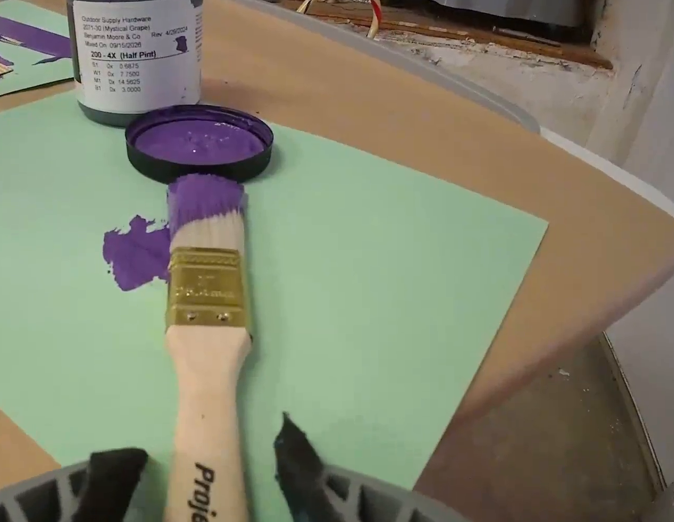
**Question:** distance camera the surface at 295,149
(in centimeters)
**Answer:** ~27.2 cm

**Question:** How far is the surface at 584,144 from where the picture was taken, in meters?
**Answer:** ~1.642 m

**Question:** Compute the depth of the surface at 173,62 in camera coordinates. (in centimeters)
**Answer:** ~25.7 cm

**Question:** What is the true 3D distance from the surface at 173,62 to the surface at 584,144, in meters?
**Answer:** ~1.632 m

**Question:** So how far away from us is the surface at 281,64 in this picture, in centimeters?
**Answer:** ~38.6 cm

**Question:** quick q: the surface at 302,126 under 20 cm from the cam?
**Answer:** No

